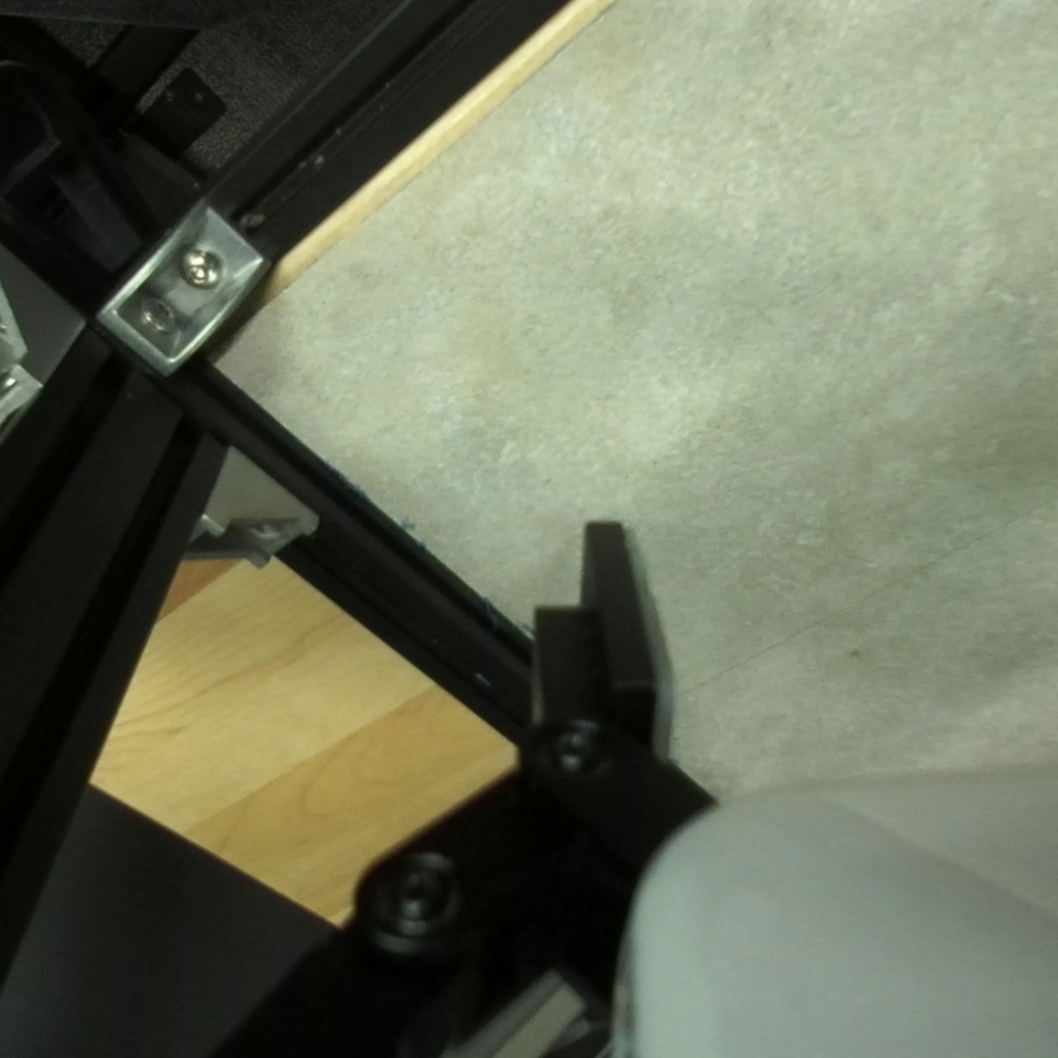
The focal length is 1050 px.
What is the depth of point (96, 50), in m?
1.033
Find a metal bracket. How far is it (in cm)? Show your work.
Location: (197, 273)
Edge pixels: (132, 347), (238, 231)
Size in pixels = √((238 - 132)² + (347 - 231)²) = 157 px
Real size ≈ 3.4 cm
Distance = focal length · real size / size in pixels = 1050 · 3.4 / 157 = 22.7 cm
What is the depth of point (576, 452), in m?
0.264
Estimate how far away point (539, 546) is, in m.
0.284
